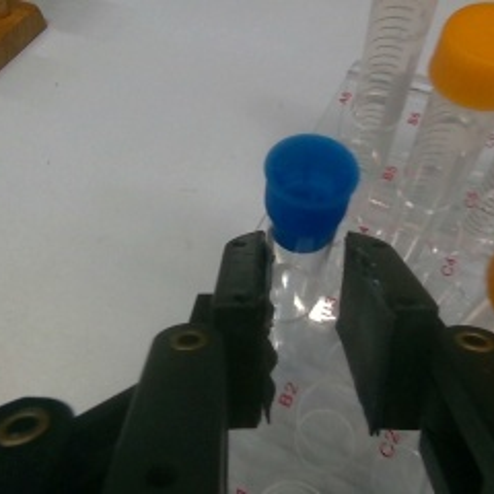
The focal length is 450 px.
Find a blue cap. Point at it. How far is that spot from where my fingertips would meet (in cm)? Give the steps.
Where the fingertips would meet: at (295, 280), depth ≈ 11.2 cm
Blue cap: at (311, 167), depth ≈ 6.7 cm
Ahead = object depth - fingertip depth = 6.7 - 11.2 = -4.5 cm
Right of the fingertips ≈ -0.1 cm
Down from the fingertips ≈ -2.0 cm
Total distance = √(ahead² + right² + down²) = √((-4.5)² + (-0.1)² + (-2.0)²) = 4.9 cm
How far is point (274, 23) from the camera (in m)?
0.290
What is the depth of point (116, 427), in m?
0.065
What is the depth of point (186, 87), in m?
0.264
